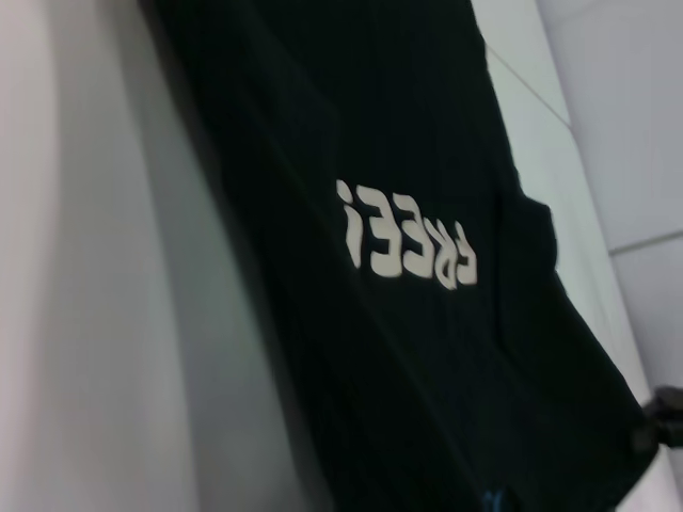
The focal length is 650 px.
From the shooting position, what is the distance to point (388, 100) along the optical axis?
43.4cm

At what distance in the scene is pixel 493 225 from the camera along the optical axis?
0.54 m

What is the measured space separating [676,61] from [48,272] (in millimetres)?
967

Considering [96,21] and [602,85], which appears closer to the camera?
[96,21]

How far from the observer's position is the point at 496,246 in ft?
1.72

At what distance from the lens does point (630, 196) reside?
944 millimetres

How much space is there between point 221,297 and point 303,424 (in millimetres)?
64

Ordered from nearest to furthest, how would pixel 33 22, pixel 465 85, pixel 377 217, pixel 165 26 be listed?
pixel 33 22 → pixel 165 26 → pixel 377 217 → pixel 465 85

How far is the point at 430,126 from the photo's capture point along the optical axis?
1.577ft

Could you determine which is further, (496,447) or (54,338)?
(496,447)

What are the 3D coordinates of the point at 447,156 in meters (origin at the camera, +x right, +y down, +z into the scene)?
(0.086, -0.079, 0.492)

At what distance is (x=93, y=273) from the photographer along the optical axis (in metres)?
0.21

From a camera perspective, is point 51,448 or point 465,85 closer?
point 51,448

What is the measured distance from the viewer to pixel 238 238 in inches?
10.54

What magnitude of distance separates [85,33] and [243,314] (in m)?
0.12

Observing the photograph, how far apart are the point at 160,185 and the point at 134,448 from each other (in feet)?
0.31

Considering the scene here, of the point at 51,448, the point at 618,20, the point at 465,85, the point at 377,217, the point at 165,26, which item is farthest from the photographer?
the point at 618,20

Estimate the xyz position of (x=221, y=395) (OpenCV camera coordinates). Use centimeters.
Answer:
(-4.0, 4.9, 23.4)

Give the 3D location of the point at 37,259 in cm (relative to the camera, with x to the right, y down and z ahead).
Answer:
(-8.6, 0.0, 19.1)

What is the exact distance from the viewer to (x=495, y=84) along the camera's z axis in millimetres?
693

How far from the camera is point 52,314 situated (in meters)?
0.19

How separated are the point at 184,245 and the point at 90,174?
4.2 centimetres

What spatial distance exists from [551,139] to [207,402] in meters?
0.73
